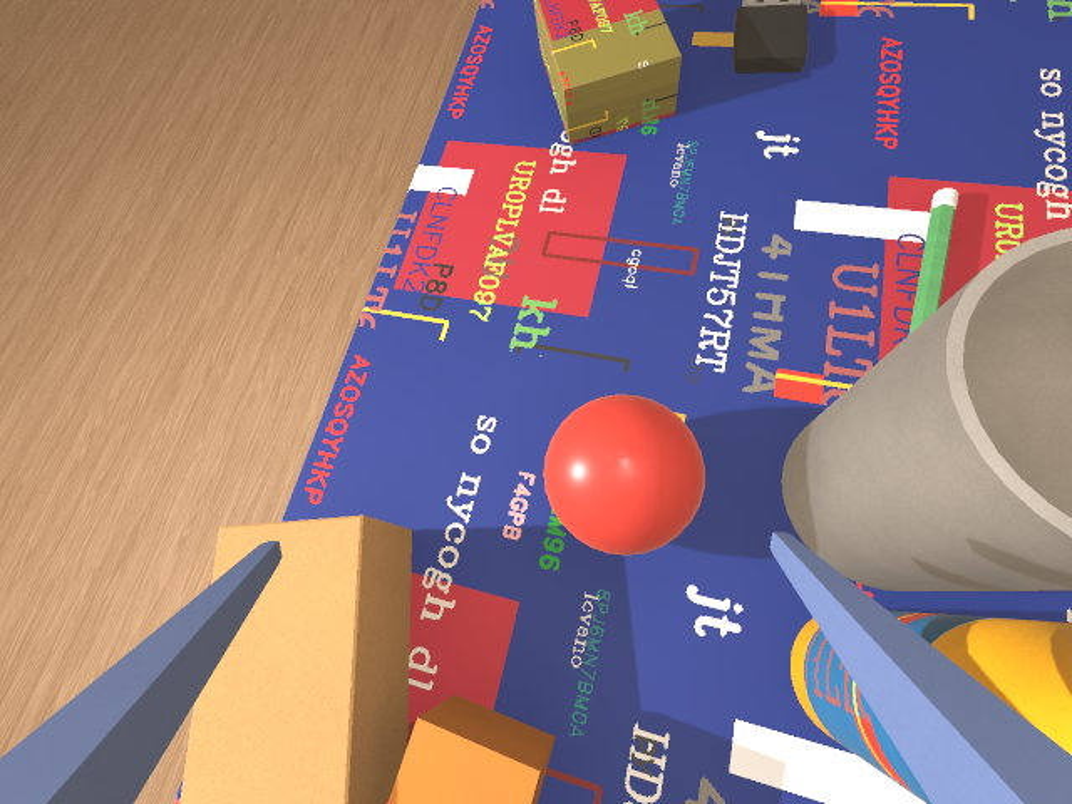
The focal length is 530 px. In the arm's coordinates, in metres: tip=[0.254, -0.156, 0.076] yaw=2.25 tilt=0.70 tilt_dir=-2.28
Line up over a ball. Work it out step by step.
Ball: pixel (623, 474)
Spot straight below the gripper: (574, 568)
Offset right in the picture ≈ 0.021 m
Offset up in the picture ≈ 0.024 m
Picture right, in the arm's axes = (cos(yaw), sin(yaw)) = (cos(2.25), sin(2.25)) = (-0.628, 0.778)
Picture up, in the arm's axes = (-sin(yaw), cos(yaw)) = (-0.778, -0.628)
Move = offset right × picture right + offset up × picture up = 0.021 × (-0.628, 0.778) + 0.024 × (-0.778, -0.628) = (-0.032, 0.001) m
New position = tip + move = (0.254, -0.156) + (-0.032, 0.001) = (0.222, -0.155) m
Length of the move = √((-0.032)² + 0.001²) = 0.032 m
Lined up before the move (within 0.02 m)? 0.032 ≥ 0.02, so no
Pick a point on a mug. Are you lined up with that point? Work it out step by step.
Mug: pixel (928, 451)
Spot straight below the gripper: (574, 568)
Offset right in the picture ≈ 0.083 m
Offset up in the picture ≈ 0.017 m
Picture right, in the arm's axes = (cos(yaw), sin(yaw)) = (cos(2.25), sin(2.25)) = (-0.628, 0.778)
Picture up, in the arm's axes = (-sin(yaw), cos(yaw)) = (-0.778, -0.628)
Move = offset right × picture right + offset up × picture up = 0.083 × (-0.628, 0.778) + 0.017 × (-0.778, -0.628) = (-0.065, 0.054) m
New position = tip + move = (0.254, -0.156) + (-0.065, 0.054) = (0.189, -0.102) m
Length of the move = √((-0.065)² + 0.054²) = 0.085 m
Lined up (within 0.02 m)? 0.085 ≥ 0.02, so no
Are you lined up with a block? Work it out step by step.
Block: pixel (471, 757)
Spot straight below the gripper: (574, 568)
Offset right in the picture ≈ -0.030 m
Offset up in the picture ≈ -0.055 m
Picture right, in the arm's axes = (cos(yaw), sin(yaw)) = (cos(2.25), sin(2.25)) = (-0.628, 0.778)
Picture up, in the arm's axes = (-sin(yaw), cos(yaw)) = (-0.778, -0.628)
Move = offset right × picture right + offset up × picture up = -0.030 × (-0.628, 0.778) + (-0.055) × (-0.778, -0.628) = (0.062, 0.011) m
New position = tip + move = (0.254, -0.156) + (0.062, 0.011) = (0.316, -0.145) m
Length of the move = √(0.062² + 0.011²) = 0.063 m
Lined up (within 0.02 m)? 0.063 ≥ 0.02, so no
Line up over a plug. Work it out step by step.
Plug: pixel (769, 37)
Spot straight below the gripper: (574, 568)
Offset right in the picture ≈ 0.115 m
Offset up in the picture ≈ 0.258 m
Picture right, in the arm's axes = (cos(yaw), sin(yaw)) = (cos(2.25), sin(2.25)) = (-0.628, 0.778)
Picture up, in the arm's axes = (-sin(yaw), cos(yaw)) = (-0.778, -0.628)
Move = offset right × picture right + offset up × picture up = 0.115 × (-0.628, 0.778) + 0.258 × (-0.778, -0.628) = (-0.273, -0.073) m
New position = tip + move = (0.254, -0.156) + (-0.273, -0.073) = (-0.019, -0.229) m
Length of the move = √((-0.273)² + (-0.073)²) = 0.283 m
Lined up before the move (within 0.02 m)? 0.283 ≥ 0.02, so no
